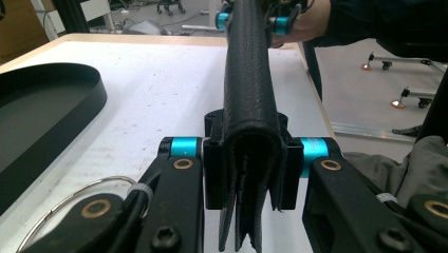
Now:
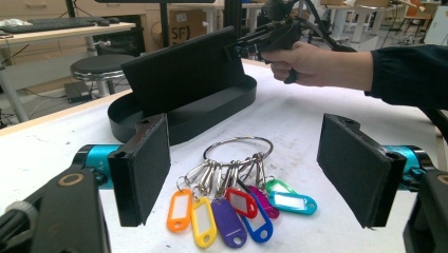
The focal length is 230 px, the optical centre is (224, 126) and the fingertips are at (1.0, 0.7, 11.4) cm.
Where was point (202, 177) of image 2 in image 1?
out of view
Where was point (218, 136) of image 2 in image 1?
[49, 196]
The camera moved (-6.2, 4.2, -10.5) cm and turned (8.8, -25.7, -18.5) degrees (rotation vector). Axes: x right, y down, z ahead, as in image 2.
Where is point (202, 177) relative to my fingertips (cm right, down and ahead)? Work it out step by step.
Match in image 1: out of view, so can't triangulate
Depth ≈ 25.1 cm
Right of the camera = (x − centre x) × depth / focal length = (202 − 224) × 25.1 / 230 = -2.4 cm
Down from the camera = (y − centre y) × depth / focal length = (177 − 126) × 25.1 / 230 = 5.6 cm
Offset = (right, down, depth) − fingertips = (-2.4, 5.6, 25.1) − (1.0, 0.7, 11.4) = (-3.4, 4.9, 13.7) cm
Between the fingers? no
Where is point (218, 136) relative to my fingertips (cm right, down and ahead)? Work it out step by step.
Match in image 1: (49, 196)
Lens distortion: small
Without the rotation = (49, 196) rotated by (-8.8, 25.7, 18.5) degrees = (157, 182)
Parallax in x = 157 − 218 = -61 px
Pixels from centre = 157 − 224 = -67 px
Depth = (focal length × move right − pixels from centre × move ahead) / parallax = (230 × (-6.2) − (-67) × (-10.5)) / (-61) = (-1426 − 703.5) / (-61) = -2129.5 / (-61) = 34.9 cm
Right of the camera = (x − centre x) × depth / focal length = (218 − 224) × 34.9 / 230 = -0.9 cm
Down from the camera = (y − centre y) × depth / focal length = (136 − 126) × 34.9 / 230 = 1.5 cm
Offset = (right, down, depth) − fingertips = (-0.9, 1.5, 34.9) − (1.0, 0.7, 11.4) = (-1.9, 0.8, 23.5) cm
Between the fingers? no
